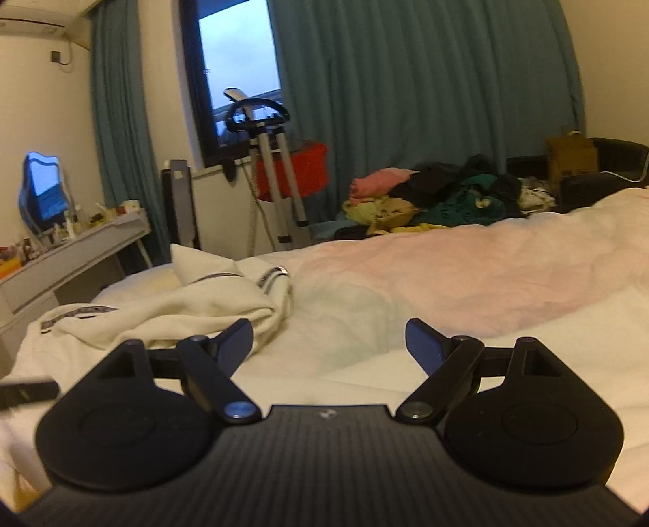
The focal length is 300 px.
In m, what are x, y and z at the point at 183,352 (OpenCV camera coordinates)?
(-0.043, 0.027, 0.079)

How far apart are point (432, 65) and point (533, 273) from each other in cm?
128.8

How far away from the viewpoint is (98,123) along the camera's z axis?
1590 mm

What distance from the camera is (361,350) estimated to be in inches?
13.24

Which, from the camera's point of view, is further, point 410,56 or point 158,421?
point 410,56

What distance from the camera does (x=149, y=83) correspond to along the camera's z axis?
1585 millimetres

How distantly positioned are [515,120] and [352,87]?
32.50 inches

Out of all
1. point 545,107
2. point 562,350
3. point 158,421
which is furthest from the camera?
point 545,107

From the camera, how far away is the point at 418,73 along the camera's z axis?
4.020 feet

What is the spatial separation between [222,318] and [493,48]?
1641mm

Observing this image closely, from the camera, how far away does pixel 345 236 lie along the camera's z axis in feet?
4.041

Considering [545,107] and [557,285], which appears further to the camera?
[545,107]

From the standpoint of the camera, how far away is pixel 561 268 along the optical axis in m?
0.354

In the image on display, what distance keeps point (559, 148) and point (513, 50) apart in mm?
552

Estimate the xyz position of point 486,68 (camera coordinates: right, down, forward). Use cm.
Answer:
(75.7, -93.9, 110.7)

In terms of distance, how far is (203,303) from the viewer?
0.368 meters

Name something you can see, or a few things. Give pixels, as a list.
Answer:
- pale pink duvet (467, 276)
- exercise machine (268, 170)

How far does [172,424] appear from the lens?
4.8 centimetres
